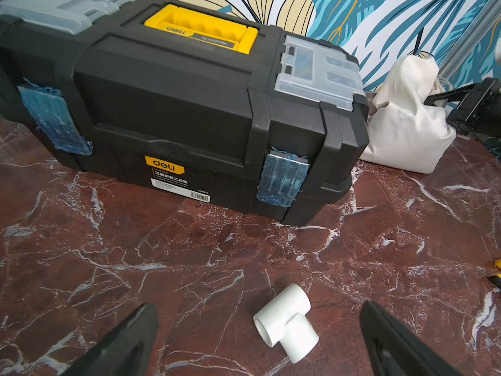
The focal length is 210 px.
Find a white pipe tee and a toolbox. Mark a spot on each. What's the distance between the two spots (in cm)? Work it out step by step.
White pipe tee: pixel (282, 324), depth ~ 22.9 cm
Toolbox: pixel (174, 97), depth ~ 19.6 cm
Gap in the image plane ~ 23.8 cm
Depth gap = 22.9 - 19.6 = 3.3 cm
Total distance = sqrt(gap in the image plane**2 + depth gap**2) = sqrt(23.8**2 + 3.3**2) = 24.0 cm
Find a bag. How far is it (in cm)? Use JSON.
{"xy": [411, 135], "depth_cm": 38.8}
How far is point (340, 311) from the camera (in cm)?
28.0
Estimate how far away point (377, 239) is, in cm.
35.1
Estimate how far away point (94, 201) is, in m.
0.304
